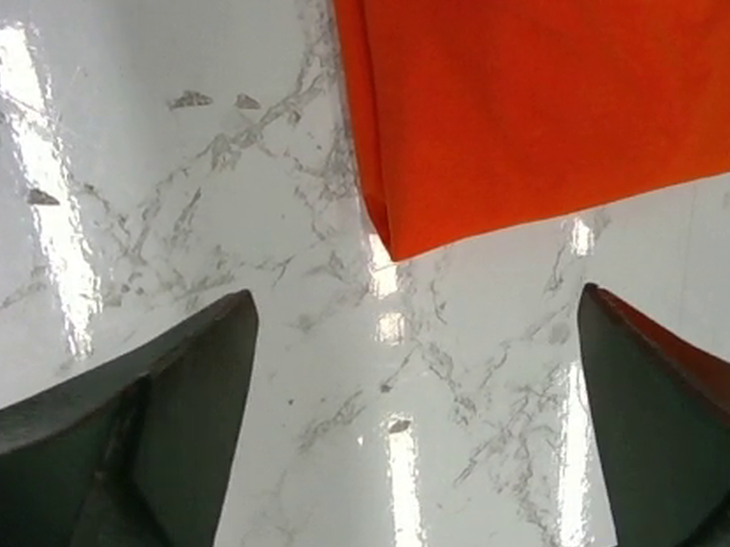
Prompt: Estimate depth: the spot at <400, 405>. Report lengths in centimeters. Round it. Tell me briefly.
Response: From where the picture was taken, the spot at <400, 405> is about 34cm away.

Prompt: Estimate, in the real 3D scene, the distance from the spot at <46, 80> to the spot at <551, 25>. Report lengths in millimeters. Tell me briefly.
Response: The estimated distance from the spot at <551, 25> to the spot at <46, 80> is 185mm.

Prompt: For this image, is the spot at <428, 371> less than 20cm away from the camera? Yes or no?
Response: No.

